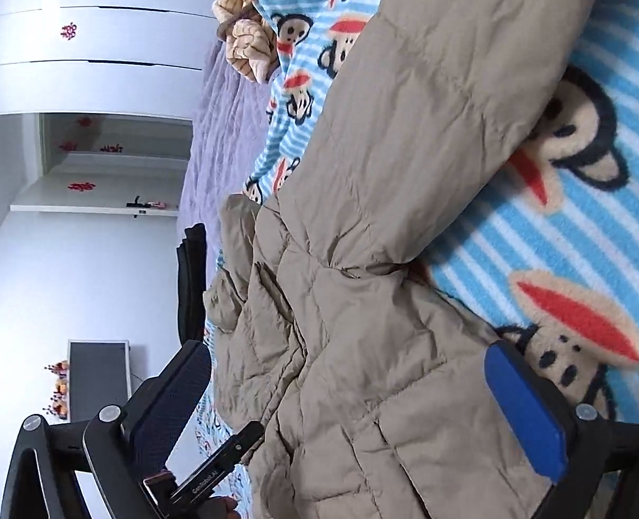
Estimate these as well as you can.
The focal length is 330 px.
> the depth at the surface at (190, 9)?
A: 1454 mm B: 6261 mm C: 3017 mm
A: 1454 mm
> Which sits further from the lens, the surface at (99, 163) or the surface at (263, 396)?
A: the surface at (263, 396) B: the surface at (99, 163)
B: the surface at (99, 163)
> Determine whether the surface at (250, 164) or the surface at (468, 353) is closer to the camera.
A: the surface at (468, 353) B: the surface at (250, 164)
A: the surface at (468, 353)
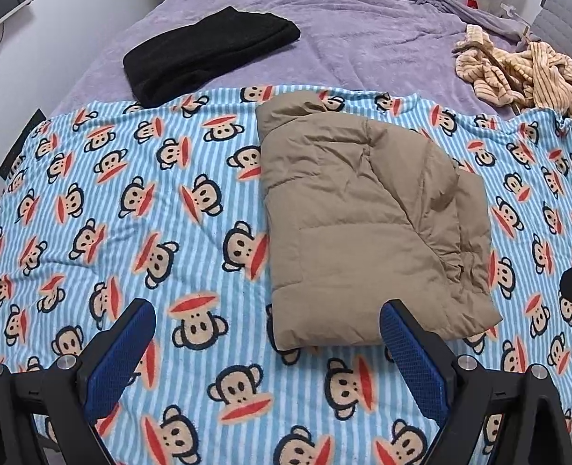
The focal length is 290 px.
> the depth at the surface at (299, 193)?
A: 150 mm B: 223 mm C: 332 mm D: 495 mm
C: 332 mm
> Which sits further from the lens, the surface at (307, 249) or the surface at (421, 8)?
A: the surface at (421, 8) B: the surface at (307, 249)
A: the surface at (421, 8)
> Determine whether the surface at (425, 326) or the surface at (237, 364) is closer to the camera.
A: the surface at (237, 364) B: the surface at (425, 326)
B: the surface at (425, 326)
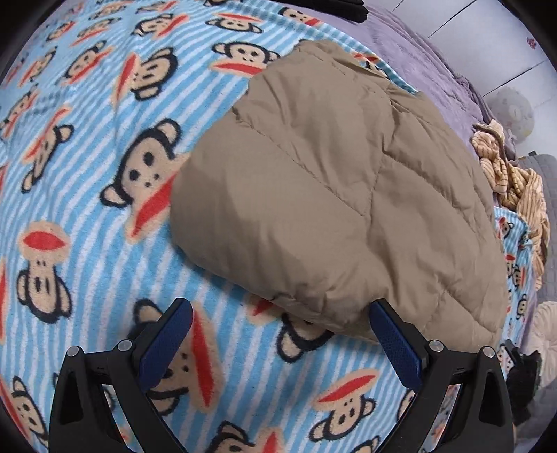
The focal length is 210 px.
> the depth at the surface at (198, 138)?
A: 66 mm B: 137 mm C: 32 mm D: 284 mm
B: 137 mm
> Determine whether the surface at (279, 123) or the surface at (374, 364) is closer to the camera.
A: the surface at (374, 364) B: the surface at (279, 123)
B: the surface at (279, 123)
